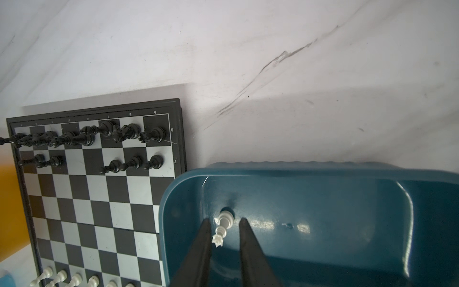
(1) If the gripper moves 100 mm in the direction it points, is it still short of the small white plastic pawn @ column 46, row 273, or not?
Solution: No
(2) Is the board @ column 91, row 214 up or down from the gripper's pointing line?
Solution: Down
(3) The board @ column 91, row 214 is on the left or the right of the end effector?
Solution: Left
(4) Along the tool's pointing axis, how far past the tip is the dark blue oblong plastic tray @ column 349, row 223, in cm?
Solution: Roughly 4.7 cm
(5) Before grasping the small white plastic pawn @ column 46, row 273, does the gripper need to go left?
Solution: Yes
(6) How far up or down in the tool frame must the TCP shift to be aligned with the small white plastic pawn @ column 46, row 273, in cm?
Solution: 23.0 cm down
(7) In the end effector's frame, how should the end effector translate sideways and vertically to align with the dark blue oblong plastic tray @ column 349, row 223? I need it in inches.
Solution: 5.2 in to the right; 2.5 in down
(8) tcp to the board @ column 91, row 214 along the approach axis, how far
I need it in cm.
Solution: Roughly 10.3 cm
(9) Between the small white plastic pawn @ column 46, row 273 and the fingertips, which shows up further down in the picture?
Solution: The small white plastic pawn @ column 46, row 273
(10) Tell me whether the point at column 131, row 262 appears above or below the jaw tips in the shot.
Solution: Below
